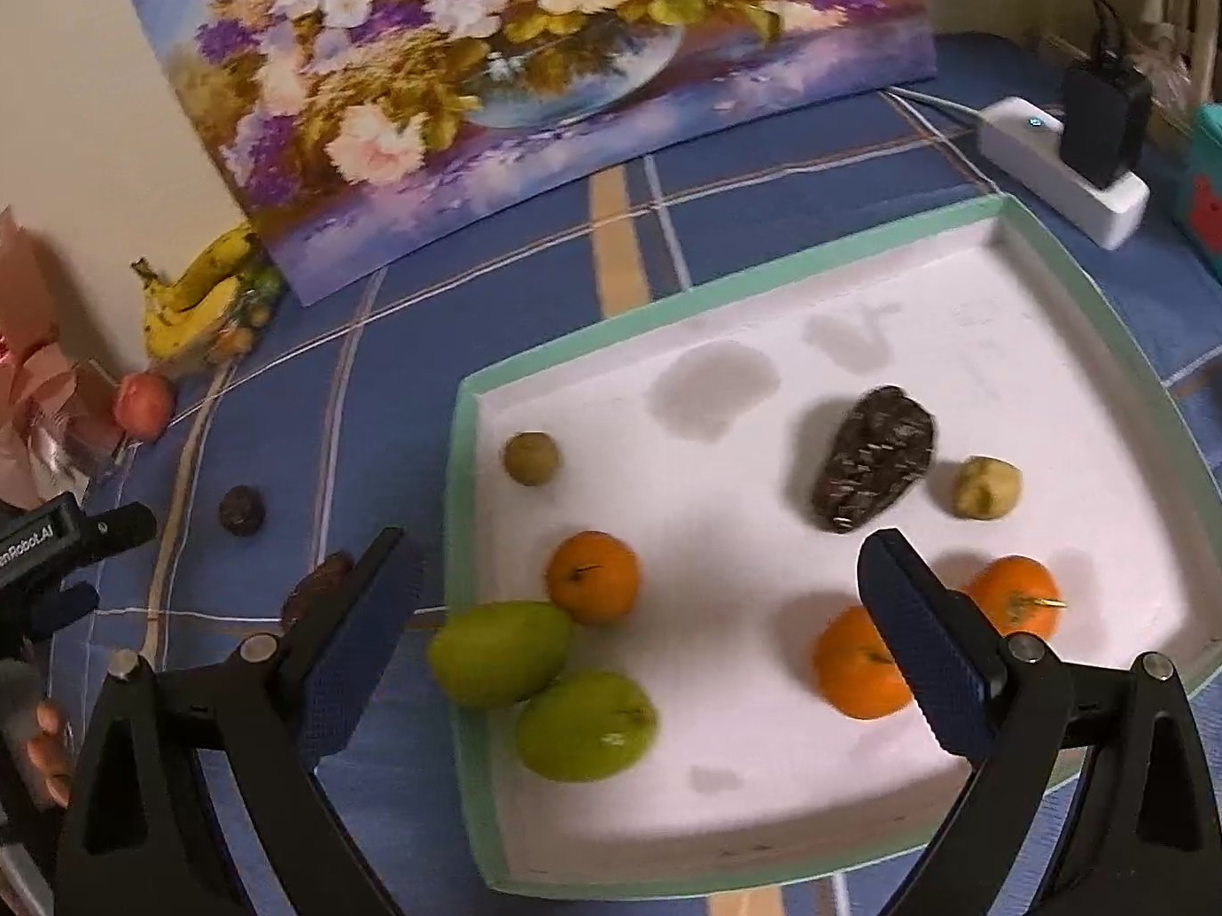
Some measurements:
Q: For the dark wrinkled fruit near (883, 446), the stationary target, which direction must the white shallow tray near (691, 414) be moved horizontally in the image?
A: right
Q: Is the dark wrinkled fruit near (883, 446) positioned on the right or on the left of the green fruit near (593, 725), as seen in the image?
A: right
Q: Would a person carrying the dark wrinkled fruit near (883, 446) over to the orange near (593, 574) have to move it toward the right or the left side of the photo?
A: left
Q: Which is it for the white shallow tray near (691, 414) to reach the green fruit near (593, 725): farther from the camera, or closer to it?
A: closer
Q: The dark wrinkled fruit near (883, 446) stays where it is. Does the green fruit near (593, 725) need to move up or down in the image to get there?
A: up
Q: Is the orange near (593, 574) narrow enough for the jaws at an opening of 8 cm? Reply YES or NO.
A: YES
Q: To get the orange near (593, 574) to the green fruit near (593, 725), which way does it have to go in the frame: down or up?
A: down
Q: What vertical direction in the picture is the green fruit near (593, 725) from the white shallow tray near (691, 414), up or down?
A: down
